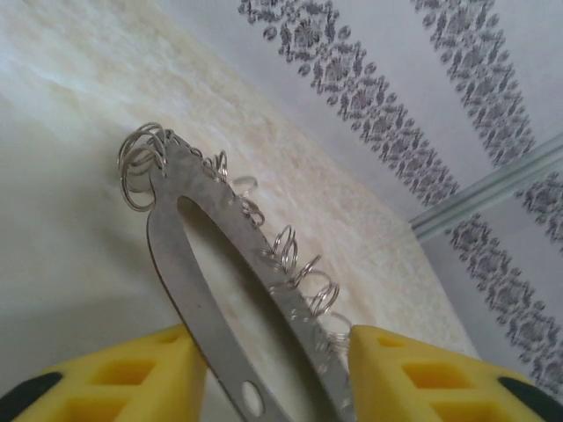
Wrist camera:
Q1. Quick check: how far is the point at <142, 342> from the point at <544, 185>?
A) 15 inches
B) 8 inches
C) 28 inches
D) 4 inches
A1. C)

Q2. is the point at <206, 144> nearer to camera compared to the point at <113, 375>
A) No
B) Yes
A2. A)

Q3. What is the distance between the camera and the point at <544, 185>?
A) 23 inches
B) 13 inches
A3. A)

